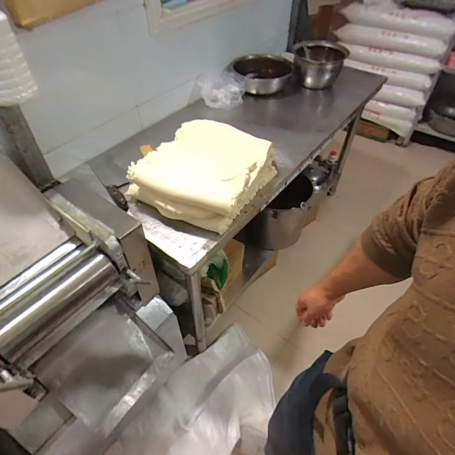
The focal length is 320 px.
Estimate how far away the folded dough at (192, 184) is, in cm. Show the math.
Edge pixels: (130, 163), (243, 208)
Real span: about 36.9 cm
Span in pixels = sqrt((243 - 130)^2 + (208 - 163)^2) = 122 px
Depth = focal length * real span / span in pixels = 320 * 36.9 / 122 = 96.8 cm
